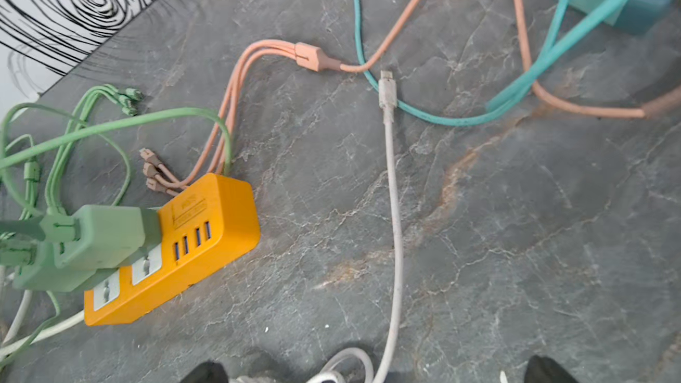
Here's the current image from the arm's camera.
is the gripper right of the orange power strip at pixel x=207, y=221
Answer: yep
Along the approach vector, what's the offset from the TCP to the orange power strip at pixel x=207, y=221 (centimetres)?
Answer: 13.0 centimeters
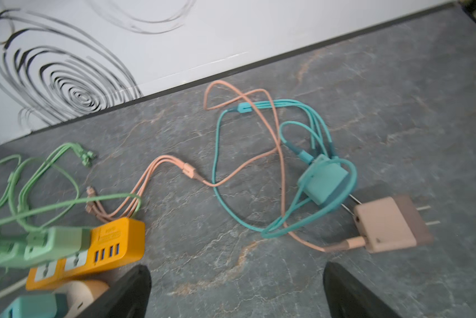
is the gripper right of the teal plug at pixel x=328, y=177
Answer: nope
Along the approach vector, what's the offset from the TCP to the teal plug at pixel x=328, y=177 (centimetres)?
Answer: 10.6 centimeters
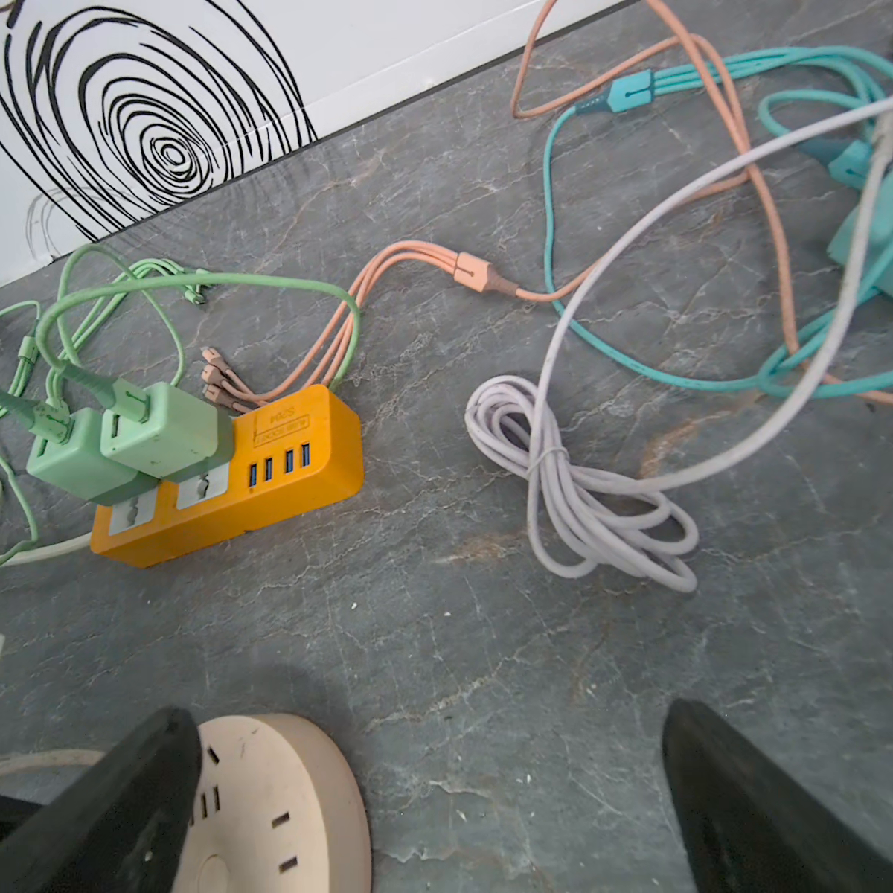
is the gripper right of the round beige socket board at pixel x=278, y=832
Answer: yep
Along the approach vector, what's the offset from the TCP to the orange power strip at pixel x=293, y=469 (centimetres)?
Answer: 14.7 centimeters
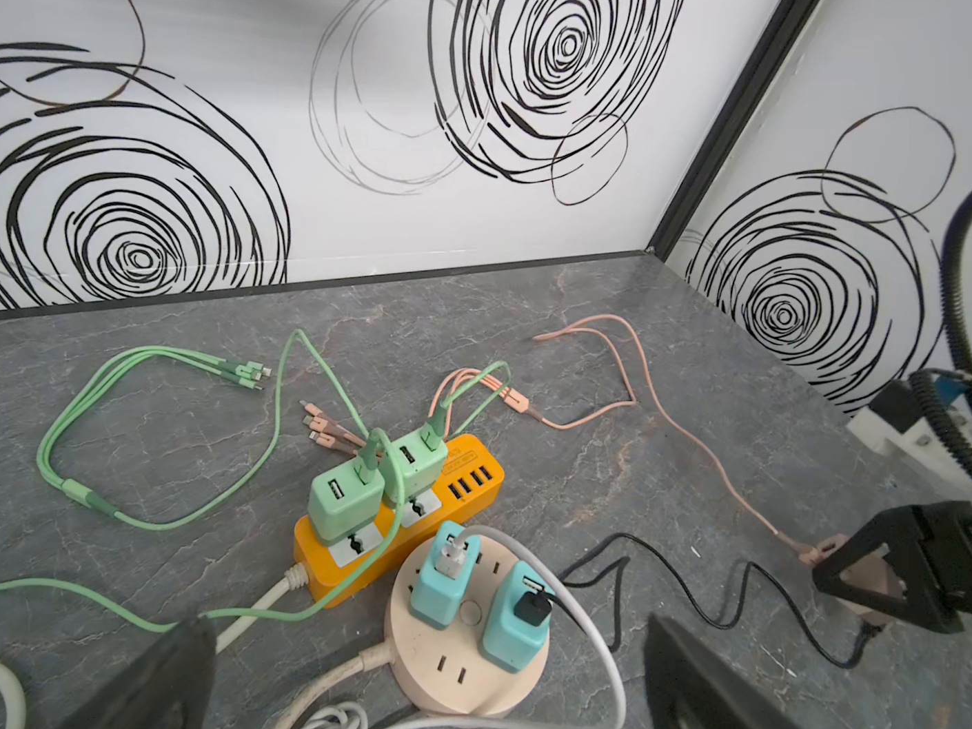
is the gripper right of the teal adapter at pixel x=449, y=565
Answer: nope
Along the approach vector, what's the offset from the TCP to the teal adapter at pixel x=449, y=565 (centimetres)?
Answer: 11.7 centimeters
